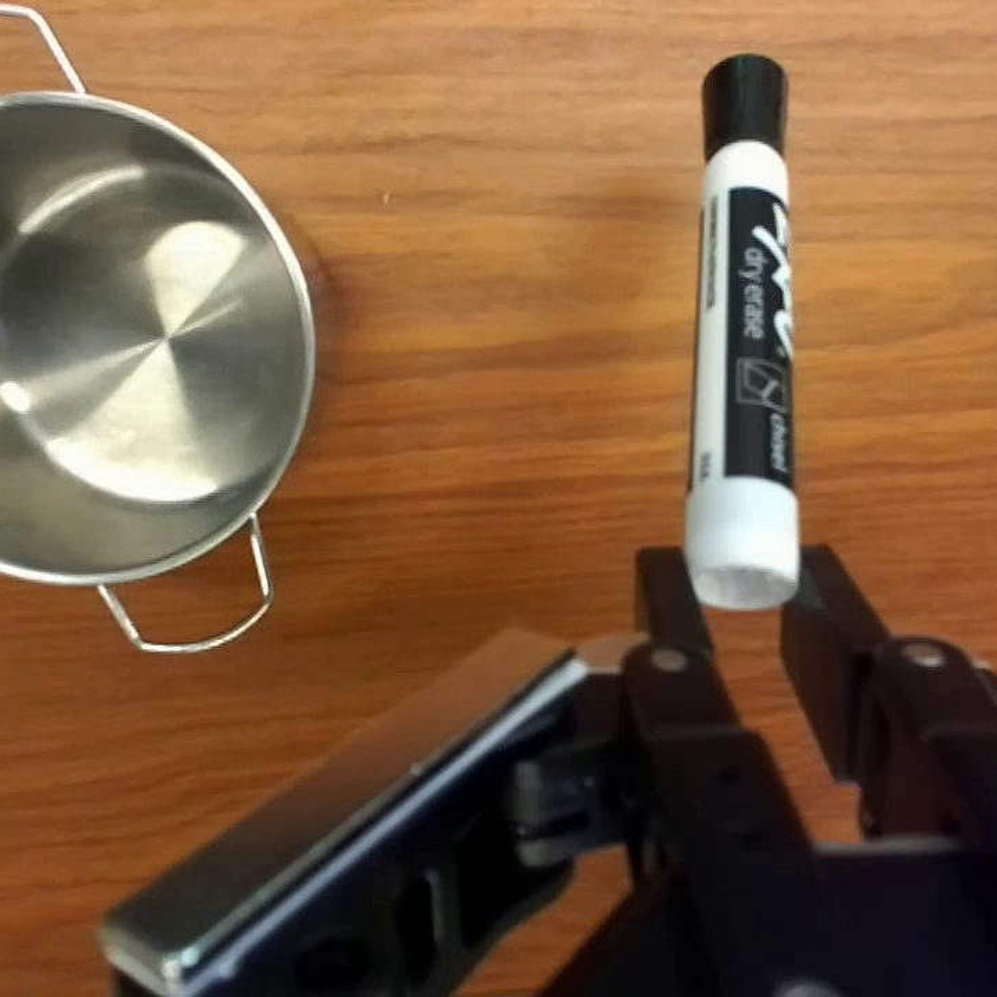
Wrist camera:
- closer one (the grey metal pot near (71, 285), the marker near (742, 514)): the marker
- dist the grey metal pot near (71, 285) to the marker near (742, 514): 19.9 centimeters
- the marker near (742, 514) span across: 1.7 centimeters
